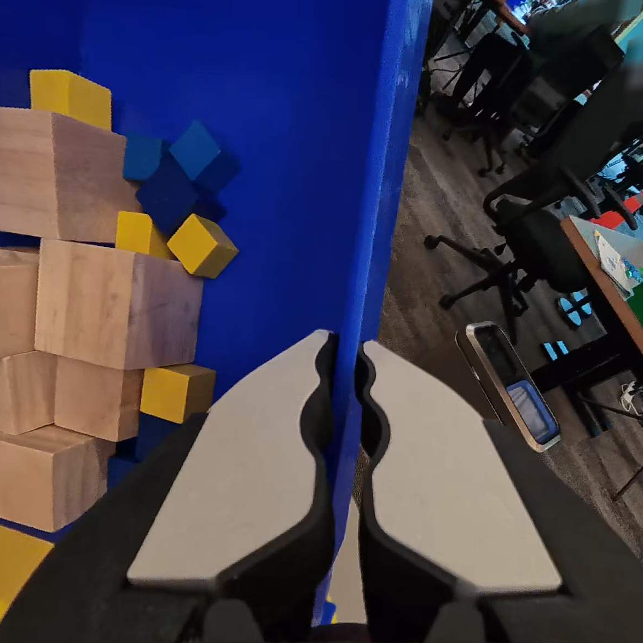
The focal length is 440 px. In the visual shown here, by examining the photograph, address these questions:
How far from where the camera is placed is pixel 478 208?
293.9 cm

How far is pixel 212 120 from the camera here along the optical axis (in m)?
0.226

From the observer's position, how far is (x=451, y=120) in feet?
11.657

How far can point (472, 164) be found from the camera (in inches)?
131.53

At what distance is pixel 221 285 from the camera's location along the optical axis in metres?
0.220

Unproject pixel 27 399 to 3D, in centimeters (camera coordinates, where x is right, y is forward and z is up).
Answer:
(-13.2, 20.6, -3.8)

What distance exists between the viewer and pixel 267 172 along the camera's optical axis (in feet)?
0.708

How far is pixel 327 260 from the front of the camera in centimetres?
20.3

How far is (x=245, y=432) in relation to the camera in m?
0.089

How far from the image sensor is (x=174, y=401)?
0.671ft

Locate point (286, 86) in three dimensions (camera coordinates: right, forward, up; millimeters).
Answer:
(-14, 215, 103)
